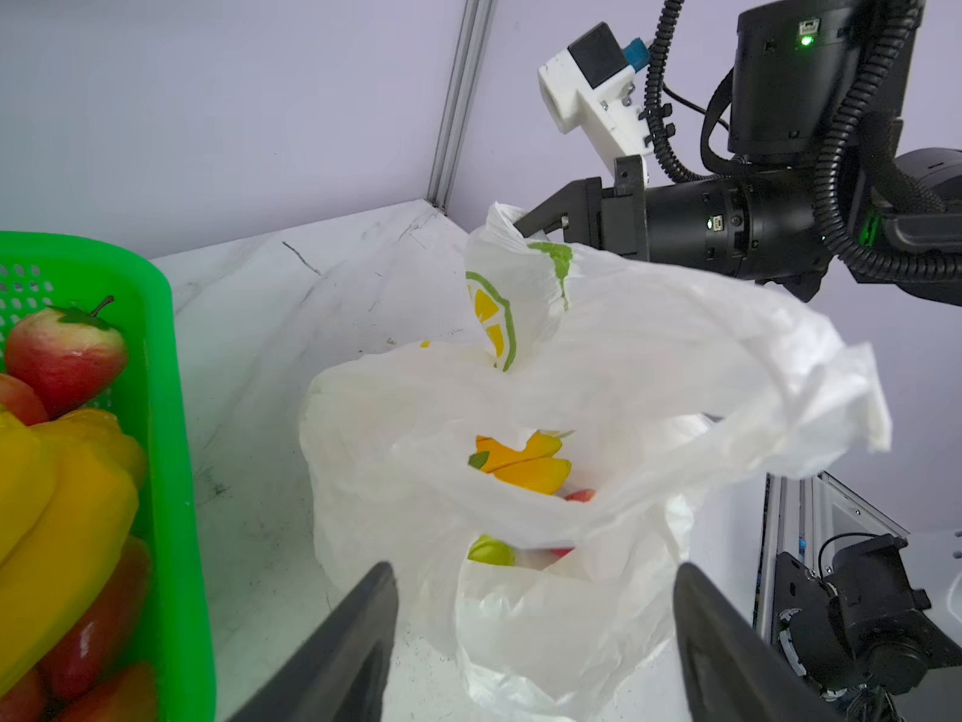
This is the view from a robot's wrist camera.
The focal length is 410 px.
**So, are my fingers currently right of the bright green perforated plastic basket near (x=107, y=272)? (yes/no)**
yes

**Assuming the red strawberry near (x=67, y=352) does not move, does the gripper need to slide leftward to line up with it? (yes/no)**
yes

